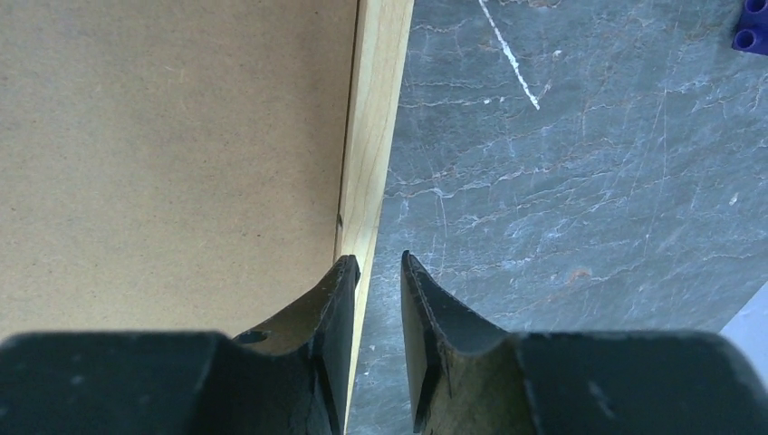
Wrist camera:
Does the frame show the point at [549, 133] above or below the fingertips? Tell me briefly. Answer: In the frame, the point at [549, 133] is above the fingertips.
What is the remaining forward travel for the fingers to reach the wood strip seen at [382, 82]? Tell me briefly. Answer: Approx. 1.4 inches.
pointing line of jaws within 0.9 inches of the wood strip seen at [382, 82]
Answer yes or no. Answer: No
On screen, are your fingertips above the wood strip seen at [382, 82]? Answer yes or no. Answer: No.
